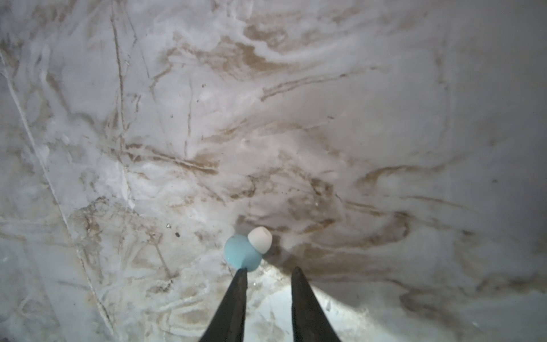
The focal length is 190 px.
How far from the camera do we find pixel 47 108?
167 millimetres

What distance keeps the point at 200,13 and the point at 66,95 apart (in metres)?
0.139

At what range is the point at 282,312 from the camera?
4.24 inches

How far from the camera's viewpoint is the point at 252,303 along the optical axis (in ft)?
0.374

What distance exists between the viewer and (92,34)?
139mm

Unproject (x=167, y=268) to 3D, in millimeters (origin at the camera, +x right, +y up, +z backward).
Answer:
(-73, -66, -136)

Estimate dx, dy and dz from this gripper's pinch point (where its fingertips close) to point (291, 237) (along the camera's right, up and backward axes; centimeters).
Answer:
(1.3, 1.6, -0.7)

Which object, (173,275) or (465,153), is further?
(173,275)

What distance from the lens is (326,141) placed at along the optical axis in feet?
0.299

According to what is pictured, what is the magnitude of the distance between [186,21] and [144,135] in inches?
2.86

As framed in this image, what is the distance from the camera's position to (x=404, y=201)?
83mm

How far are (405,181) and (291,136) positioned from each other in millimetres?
53

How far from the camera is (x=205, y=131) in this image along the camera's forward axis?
114 millimetres

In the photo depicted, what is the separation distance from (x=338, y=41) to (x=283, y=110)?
37 millimetres

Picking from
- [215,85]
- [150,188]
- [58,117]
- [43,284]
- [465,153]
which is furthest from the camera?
[43,284]

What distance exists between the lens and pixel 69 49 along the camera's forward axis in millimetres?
150

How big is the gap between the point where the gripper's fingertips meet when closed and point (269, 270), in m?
0.014

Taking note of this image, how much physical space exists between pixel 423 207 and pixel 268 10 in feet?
0.364

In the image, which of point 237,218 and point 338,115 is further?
point 237,218

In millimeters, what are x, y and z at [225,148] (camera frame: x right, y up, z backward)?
(-25, 11, -110)

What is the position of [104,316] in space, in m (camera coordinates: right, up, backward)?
(-0.146, -0.121, -0.168)

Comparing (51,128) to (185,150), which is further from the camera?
(51,128)

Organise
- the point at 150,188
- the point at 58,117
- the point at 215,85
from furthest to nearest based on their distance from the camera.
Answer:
the point at 58,117
the point at 150,188
the point at 215,85

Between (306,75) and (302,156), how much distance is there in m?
0.037

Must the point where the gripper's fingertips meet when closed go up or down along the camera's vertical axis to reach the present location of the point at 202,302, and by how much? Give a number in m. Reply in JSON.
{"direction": "down", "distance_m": 0.033}

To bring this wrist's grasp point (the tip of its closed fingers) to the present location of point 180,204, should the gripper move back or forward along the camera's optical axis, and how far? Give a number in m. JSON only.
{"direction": "forward", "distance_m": 0.031}

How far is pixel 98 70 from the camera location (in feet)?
0.461
